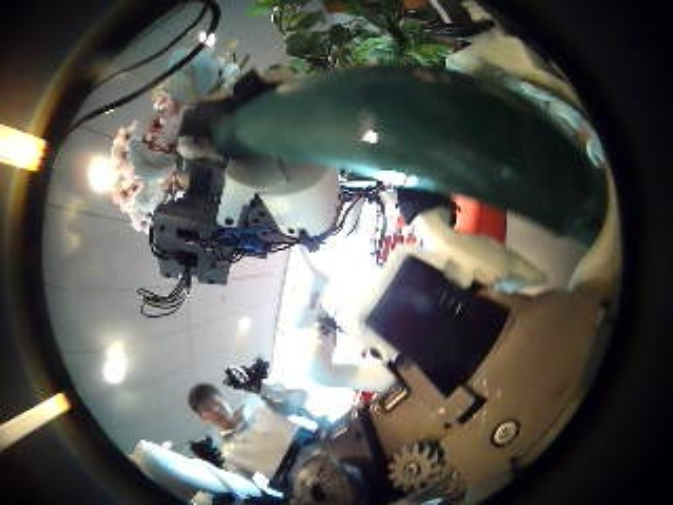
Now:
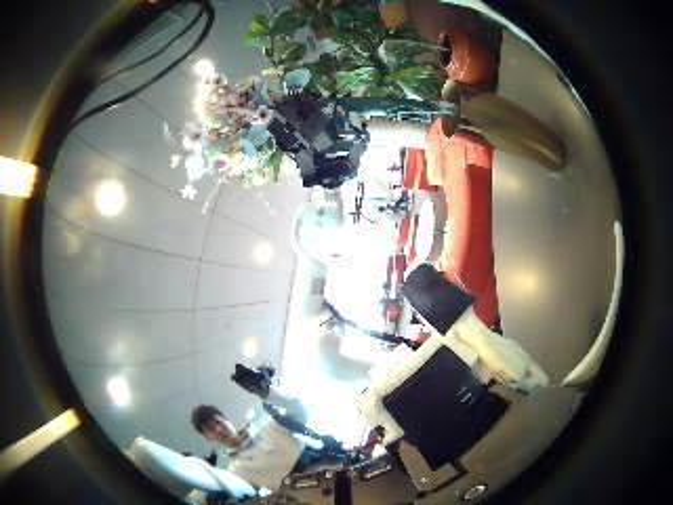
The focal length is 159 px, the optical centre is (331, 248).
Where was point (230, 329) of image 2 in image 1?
[226, 304]
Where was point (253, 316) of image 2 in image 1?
[249, 291]
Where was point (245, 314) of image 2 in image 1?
[240, 289]
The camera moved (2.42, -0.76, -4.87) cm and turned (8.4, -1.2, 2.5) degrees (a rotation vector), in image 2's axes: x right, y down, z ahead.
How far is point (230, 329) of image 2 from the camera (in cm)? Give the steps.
Same point in image 1: (226, 304)
Lens distortion: too large to triangulate
Depth by eye ≈ 189.6 cm
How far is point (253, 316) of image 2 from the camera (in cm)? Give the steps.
Same point in image 1: (249, 291)
Lens distortion: too large to triangulate
Depth by eye ≈ 234.6 cm
